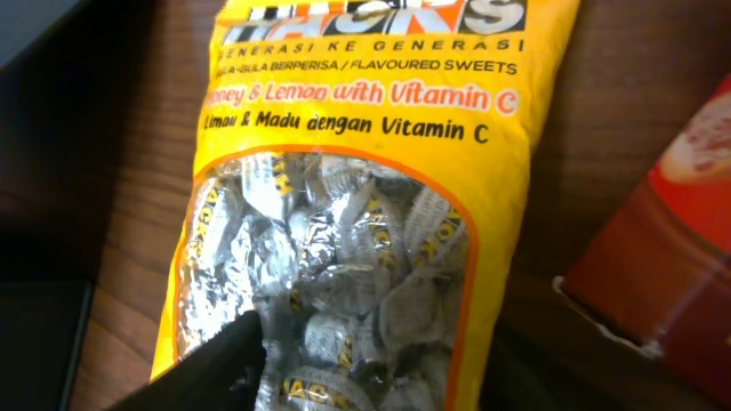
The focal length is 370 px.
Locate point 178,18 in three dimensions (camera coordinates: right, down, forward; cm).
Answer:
(-7.9, -7.9, 15.8)

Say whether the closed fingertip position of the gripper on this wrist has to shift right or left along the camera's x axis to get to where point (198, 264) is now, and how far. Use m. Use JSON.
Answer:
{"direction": "left", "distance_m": 0.042}

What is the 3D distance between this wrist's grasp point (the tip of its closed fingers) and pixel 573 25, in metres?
0.10

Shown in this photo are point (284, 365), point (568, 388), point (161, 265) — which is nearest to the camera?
point (568, 388)

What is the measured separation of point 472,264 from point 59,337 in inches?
6.73

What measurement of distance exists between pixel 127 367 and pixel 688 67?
0.658 ft

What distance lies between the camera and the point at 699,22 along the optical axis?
0.283ft

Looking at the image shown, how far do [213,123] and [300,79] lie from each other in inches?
1.09

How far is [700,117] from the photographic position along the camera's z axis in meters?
0.06

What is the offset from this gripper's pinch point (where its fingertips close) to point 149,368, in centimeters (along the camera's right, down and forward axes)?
(-8.0, 2.7, 4.3)

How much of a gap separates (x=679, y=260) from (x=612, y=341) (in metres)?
0.04

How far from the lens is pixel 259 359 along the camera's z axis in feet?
0.28

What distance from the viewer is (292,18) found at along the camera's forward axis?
0.342 feet

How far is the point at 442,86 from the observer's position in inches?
3.19

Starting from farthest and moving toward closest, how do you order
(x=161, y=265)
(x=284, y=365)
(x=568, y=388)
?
1. (x=161, y=265)
2. (x=284, y=365)
3. (x=568, y=388)

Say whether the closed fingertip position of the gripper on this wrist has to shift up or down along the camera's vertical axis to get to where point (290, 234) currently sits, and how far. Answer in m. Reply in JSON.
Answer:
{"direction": "up", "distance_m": 0.028}

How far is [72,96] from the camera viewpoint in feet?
0.59

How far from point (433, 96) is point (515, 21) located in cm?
2.5

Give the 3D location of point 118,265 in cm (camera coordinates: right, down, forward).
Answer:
(-10.1, 2.5, 15.2)

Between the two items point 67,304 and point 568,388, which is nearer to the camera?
point 568,388

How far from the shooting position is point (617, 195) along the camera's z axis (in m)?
0.09

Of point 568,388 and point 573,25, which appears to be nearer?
point 568,388

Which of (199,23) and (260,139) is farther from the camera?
(199,23)

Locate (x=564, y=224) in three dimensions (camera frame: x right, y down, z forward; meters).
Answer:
(0.050, 0.005, 0.091)

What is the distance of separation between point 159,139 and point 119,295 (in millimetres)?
65

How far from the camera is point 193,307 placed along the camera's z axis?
93 millimetres

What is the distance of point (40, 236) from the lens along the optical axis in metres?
0.18
